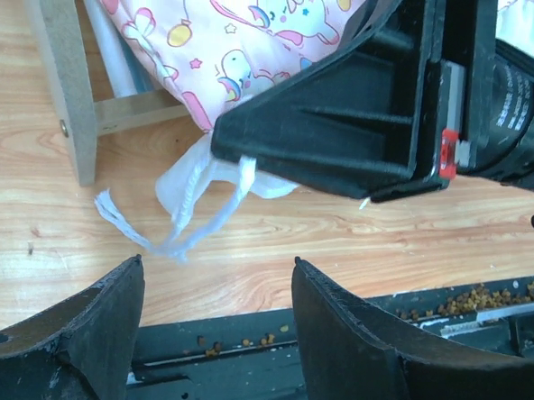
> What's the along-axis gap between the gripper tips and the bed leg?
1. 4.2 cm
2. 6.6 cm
2.
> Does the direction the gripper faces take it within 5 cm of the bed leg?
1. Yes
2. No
2.
